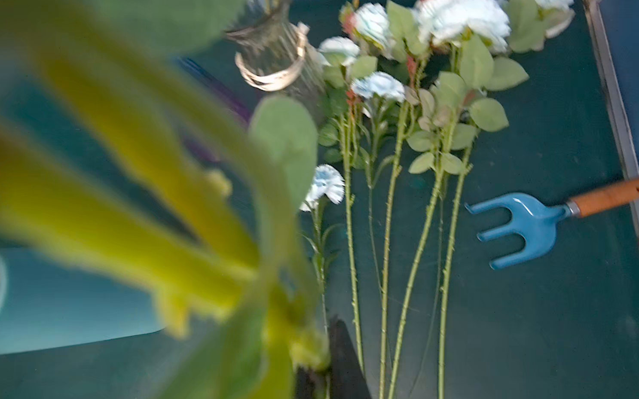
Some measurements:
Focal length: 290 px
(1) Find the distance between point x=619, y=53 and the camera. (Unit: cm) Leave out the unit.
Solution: 37.8
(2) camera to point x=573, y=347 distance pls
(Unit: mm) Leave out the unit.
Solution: 331
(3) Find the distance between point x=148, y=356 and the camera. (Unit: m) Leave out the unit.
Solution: 0.406
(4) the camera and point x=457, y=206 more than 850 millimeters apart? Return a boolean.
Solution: False
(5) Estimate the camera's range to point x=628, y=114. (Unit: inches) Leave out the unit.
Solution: 14.4
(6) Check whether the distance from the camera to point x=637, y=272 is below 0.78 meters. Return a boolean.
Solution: True
